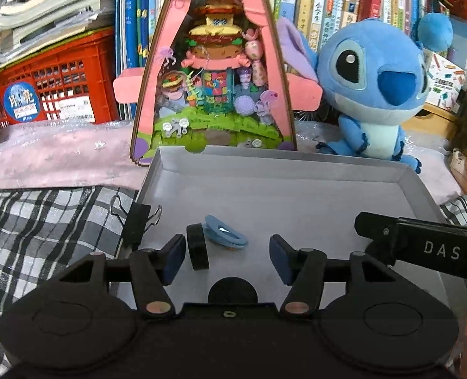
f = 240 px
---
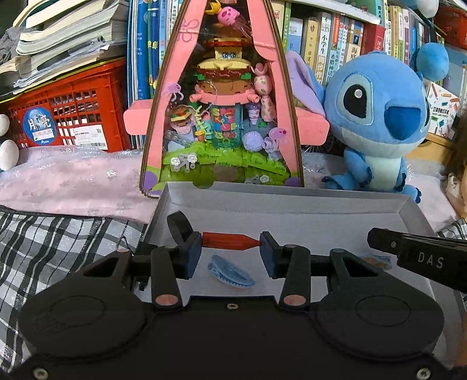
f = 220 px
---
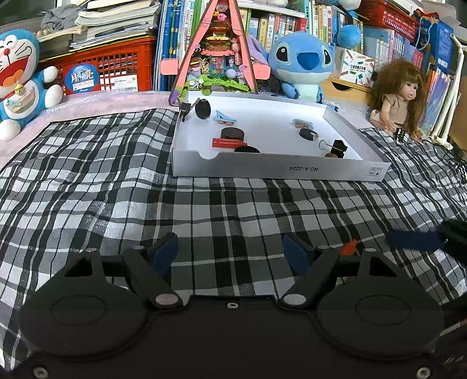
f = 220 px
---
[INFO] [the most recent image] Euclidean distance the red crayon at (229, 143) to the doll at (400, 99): 531 millimetres.
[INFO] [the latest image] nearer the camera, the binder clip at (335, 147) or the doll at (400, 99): The binder clip.
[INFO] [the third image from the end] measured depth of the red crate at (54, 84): 243 millimetres.
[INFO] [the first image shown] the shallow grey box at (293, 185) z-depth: 228 millimetres.
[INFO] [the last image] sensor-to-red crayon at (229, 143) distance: 282 millimetres.
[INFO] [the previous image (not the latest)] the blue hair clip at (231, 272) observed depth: 159 millimetres.
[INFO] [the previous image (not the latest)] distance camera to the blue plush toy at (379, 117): 170 millimetres.
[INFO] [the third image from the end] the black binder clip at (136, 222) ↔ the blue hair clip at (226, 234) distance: 67 millimetres.
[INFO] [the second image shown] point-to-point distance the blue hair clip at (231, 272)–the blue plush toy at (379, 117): 197 millimetres.
